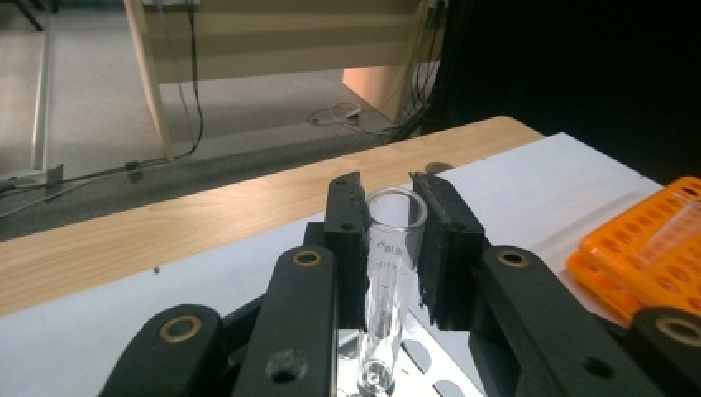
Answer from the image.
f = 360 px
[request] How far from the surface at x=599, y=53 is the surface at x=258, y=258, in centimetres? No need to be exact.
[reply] approx. 118 cm
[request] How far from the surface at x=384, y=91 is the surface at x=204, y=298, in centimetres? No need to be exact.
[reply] approx. 184 cm
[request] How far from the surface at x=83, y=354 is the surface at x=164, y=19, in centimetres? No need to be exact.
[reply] approx. 126 cm
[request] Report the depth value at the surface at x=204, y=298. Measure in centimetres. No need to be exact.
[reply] approx. 27 cm
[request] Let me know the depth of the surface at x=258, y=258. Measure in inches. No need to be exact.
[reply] approx. 12 in
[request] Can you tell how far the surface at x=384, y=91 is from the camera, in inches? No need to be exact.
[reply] approx. 77 in
